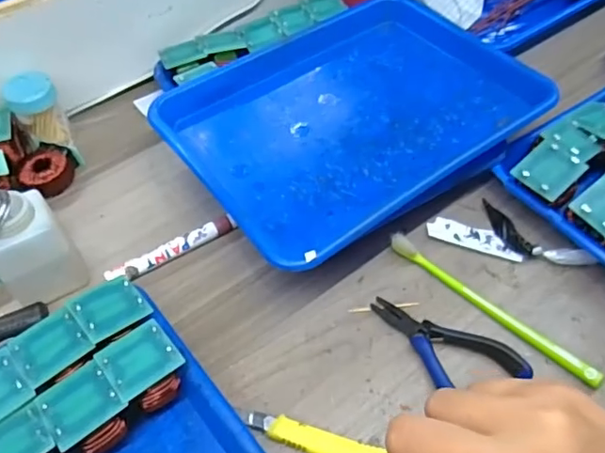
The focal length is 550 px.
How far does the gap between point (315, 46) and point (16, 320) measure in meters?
0.41

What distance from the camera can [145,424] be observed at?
0.40 meters

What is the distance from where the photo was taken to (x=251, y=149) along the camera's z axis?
52.3 centimetres

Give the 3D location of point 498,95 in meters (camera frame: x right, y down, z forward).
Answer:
(0.199, -0.133, 0.553)

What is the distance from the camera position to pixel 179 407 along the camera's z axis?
40.1 cm

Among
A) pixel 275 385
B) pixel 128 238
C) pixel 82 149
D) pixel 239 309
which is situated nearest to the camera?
pixel 275 385

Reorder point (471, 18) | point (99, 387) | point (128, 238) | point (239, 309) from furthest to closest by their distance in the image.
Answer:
point (471, 18) > point (128, 238) > point (239, 309) > point (99, 387)

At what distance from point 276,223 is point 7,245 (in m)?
0.21

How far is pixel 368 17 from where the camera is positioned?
2.048 ft

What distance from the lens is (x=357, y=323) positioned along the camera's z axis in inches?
17.51

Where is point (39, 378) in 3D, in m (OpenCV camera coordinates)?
(-0.179, 0.104, 0.378)

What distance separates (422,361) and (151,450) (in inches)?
8.12

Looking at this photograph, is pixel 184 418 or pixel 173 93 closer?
pixel 184 418

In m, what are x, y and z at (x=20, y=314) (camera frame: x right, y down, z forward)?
(-0.226, 0.070, 0.443)

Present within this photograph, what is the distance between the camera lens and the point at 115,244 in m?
0.50

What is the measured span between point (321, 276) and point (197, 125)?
0.653 ft

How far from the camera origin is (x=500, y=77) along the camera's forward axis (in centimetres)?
56.5

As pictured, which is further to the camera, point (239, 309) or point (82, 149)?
point (82, 149)

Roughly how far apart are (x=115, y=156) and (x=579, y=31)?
1.918ft

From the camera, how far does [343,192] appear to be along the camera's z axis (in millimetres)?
484

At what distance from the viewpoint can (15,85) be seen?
0.54 meters

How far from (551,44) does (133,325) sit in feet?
1.93

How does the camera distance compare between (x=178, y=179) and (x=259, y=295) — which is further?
(x=178, y=179)
